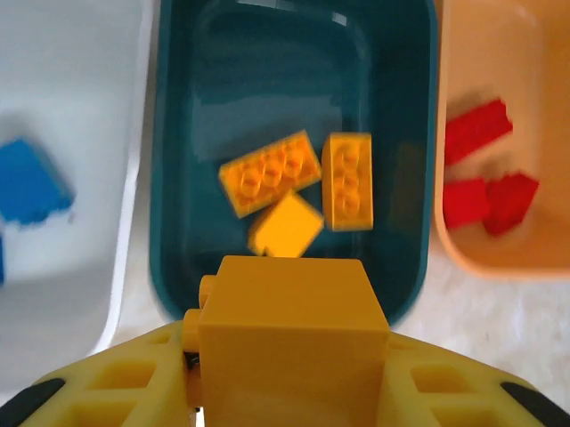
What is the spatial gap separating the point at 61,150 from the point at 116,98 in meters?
0.048

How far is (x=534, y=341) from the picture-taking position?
32.6cm

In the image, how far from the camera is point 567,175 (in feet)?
0.951

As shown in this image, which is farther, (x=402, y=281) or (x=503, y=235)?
(x=503, y=235)

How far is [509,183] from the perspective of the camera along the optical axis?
28.4cm

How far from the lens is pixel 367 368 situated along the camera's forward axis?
0.239ft

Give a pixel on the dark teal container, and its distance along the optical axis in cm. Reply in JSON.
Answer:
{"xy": [183, 178], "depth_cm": 24.1}

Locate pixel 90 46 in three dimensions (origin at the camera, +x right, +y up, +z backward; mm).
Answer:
(-122, 110, -224)

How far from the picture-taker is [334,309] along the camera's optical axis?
3.01 inches

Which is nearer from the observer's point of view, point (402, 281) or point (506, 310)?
point (402, 281)

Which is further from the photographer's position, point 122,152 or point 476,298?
point 476,298

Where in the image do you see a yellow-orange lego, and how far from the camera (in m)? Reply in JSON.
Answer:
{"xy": [289, 311], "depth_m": 0.075}

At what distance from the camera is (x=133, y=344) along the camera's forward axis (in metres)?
0.078

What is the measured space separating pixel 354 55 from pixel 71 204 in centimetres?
22.9

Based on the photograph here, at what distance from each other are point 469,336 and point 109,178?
1.048 ft

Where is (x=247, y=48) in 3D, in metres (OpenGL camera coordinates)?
(-0.023, 0.121, -0.251)

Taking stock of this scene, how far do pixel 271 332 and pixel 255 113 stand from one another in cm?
20.9

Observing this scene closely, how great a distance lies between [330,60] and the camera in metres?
0.267

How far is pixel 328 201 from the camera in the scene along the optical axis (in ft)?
0.825
